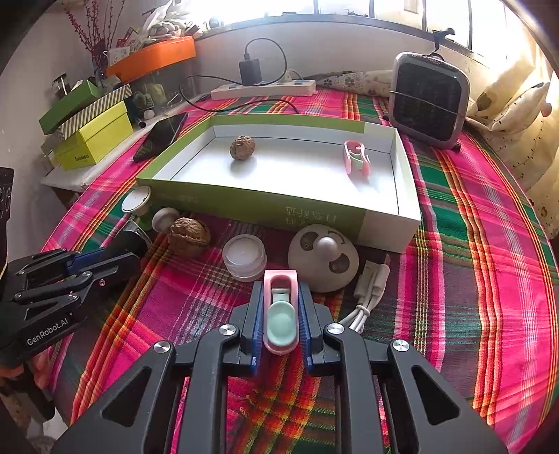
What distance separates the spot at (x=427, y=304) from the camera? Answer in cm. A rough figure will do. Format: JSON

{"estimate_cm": 11}

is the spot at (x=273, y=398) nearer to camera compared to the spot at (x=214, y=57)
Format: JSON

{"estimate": true}

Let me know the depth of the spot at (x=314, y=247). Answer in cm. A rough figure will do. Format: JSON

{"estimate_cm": 12}

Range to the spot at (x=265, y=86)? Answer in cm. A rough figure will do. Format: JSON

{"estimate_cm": 40}

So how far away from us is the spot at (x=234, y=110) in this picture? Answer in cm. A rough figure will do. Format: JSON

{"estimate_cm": 36}

